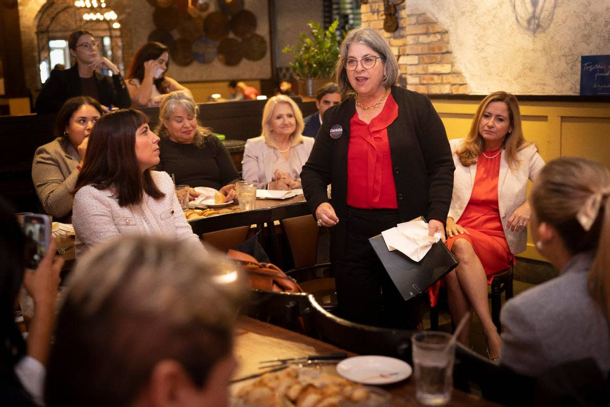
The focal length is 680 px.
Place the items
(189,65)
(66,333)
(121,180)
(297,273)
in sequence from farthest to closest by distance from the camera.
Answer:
(189,65)
(297,273)
(121,180)
(66,333)

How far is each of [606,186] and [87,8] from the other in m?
11.0

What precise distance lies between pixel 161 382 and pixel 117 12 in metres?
11.4

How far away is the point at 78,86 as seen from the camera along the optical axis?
557cm

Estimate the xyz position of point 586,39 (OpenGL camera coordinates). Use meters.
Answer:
(1.85, 1.08, -4.52)

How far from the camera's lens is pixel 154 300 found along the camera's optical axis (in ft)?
2.70

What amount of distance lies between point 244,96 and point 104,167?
27.4 feet

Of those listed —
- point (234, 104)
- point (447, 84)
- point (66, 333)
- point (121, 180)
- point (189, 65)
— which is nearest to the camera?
point (66, 333)

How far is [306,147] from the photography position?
191 inches

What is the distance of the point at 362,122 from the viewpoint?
2930mm

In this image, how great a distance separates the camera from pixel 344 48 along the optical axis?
2971 millimetres

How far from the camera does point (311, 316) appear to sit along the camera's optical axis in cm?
199

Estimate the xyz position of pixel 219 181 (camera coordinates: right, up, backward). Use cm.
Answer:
(-59, 15, -477)

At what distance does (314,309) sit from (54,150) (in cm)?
260

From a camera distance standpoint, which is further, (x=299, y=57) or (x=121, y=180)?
(x=299, y=57)

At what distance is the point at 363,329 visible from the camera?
175 cm

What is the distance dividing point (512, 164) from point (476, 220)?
0.36m

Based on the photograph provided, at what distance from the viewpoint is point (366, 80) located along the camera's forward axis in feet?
9.45

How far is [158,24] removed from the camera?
1169cm

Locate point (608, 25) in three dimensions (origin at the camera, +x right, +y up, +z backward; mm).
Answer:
(1937, 1137, -4375)

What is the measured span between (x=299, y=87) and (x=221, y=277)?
7.07m

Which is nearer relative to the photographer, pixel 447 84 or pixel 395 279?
pixel 395 279

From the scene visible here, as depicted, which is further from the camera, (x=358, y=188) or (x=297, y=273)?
(x=297, y=273)
